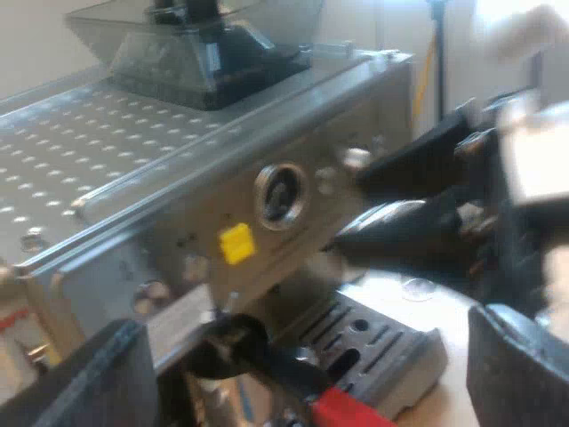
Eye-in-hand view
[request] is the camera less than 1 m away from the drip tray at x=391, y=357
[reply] Yes
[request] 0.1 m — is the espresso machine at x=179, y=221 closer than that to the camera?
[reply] No
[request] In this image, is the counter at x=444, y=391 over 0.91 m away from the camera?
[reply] No
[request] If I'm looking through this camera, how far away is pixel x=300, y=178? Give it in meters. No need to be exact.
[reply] 0.34 m
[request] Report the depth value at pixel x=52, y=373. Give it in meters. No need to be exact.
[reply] 0.09 m
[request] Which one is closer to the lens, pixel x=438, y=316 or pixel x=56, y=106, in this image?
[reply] Pixel x=56, y=106
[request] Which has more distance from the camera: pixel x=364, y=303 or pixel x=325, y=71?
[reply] Pixel x=364, y=303
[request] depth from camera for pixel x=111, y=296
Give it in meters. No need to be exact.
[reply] 0.26 m
